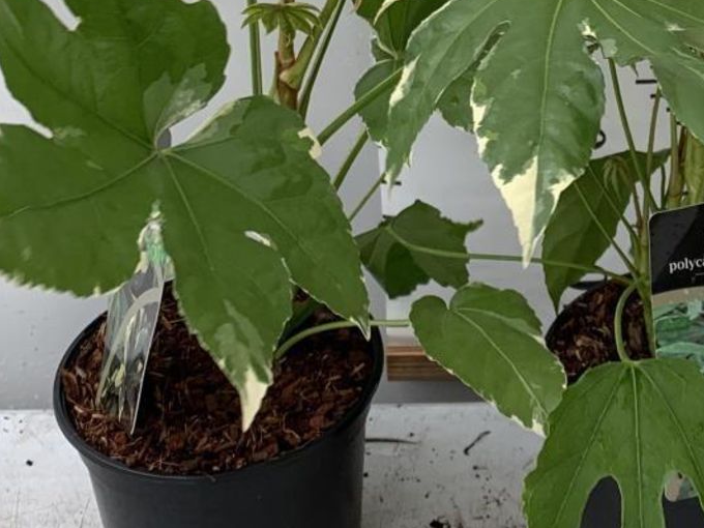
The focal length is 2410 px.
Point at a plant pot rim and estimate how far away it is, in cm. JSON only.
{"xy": [221, 473], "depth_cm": 113.5}
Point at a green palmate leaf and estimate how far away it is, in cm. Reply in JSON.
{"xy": [123, 171], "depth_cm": 96.2}
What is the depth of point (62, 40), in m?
0.977
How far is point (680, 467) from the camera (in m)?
1.029
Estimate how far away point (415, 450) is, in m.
1.336
